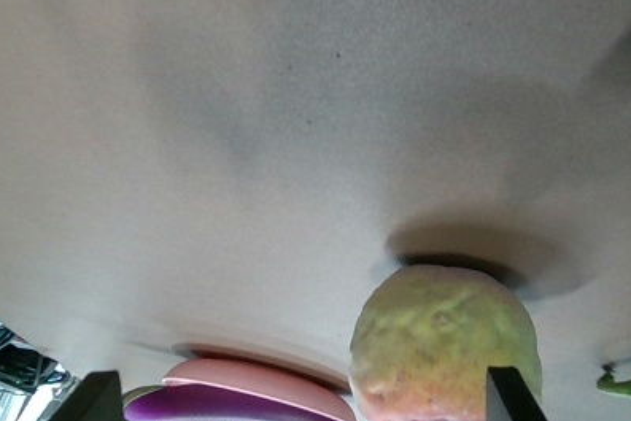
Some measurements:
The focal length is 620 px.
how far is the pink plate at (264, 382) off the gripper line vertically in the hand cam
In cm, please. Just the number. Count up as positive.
-18.3
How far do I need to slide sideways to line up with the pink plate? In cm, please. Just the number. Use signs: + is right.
-5.7
